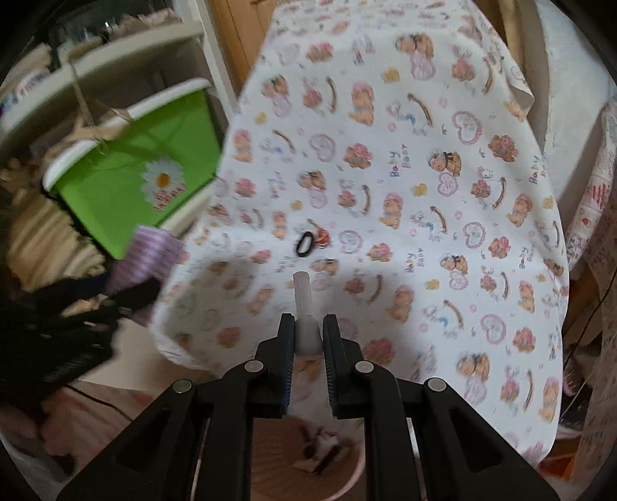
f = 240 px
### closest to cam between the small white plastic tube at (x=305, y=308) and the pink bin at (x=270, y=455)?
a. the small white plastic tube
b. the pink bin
a.

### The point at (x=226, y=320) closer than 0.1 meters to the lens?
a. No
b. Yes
a.

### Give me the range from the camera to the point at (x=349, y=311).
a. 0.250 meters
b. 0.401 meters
a.

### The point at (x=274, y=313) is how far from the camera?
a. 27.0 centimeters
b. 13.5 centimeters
a.

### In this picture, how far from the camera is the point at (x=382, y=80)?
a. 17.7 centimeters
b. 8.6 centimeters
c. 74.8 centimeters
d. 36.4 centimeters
a.

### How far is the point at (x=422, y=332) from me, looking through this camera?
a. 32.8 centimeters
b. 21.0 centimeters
b.

